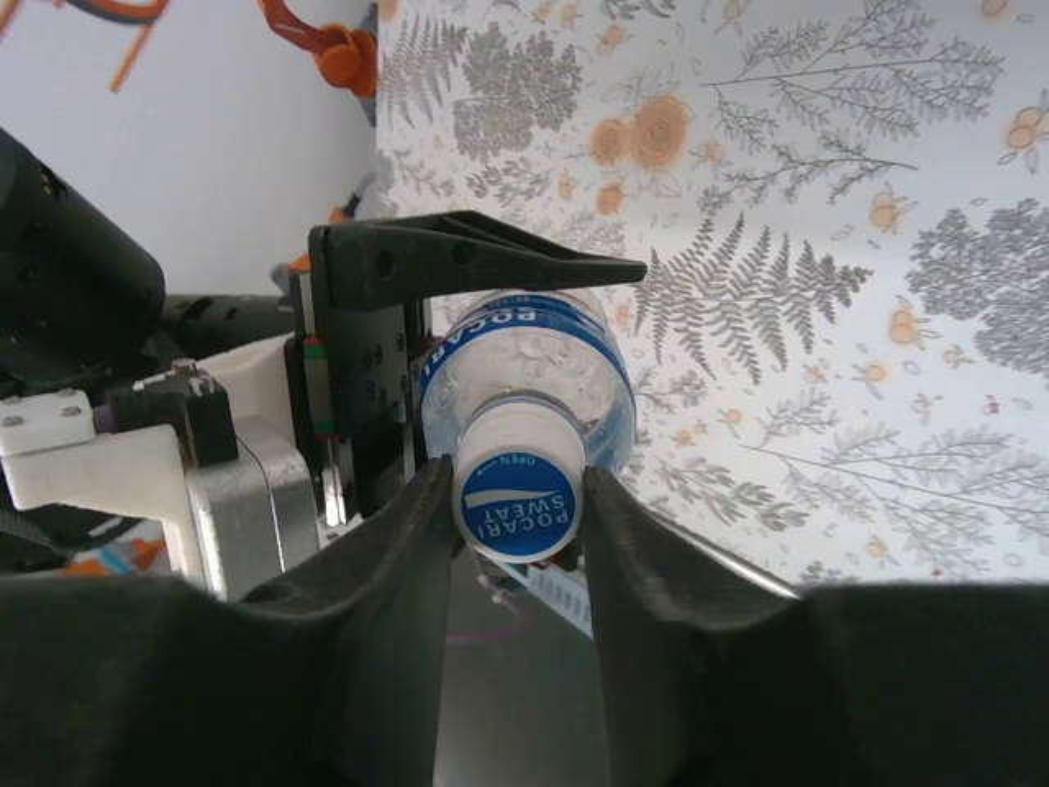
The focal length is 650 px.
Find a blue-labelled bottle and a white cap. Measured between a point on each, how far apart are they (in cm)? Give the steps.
Blue-labelled bottle: at (526, 384), depth ≈ 16.8 cm
White cap: at (522, 458), depth ≈ 13.2 cm
Offset across the image ≈ 1.5 cm
Depth offset = 16.8 − 13.2 = 3.6 cm
Straight-line distance = √(offset across the image² + depth offset²) = √(1.5² + 3.6²) = 3.9 cm
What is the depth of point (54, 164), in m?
0.556
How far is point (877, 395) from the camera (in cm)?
33.6
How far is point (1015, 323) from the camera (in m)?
0.288
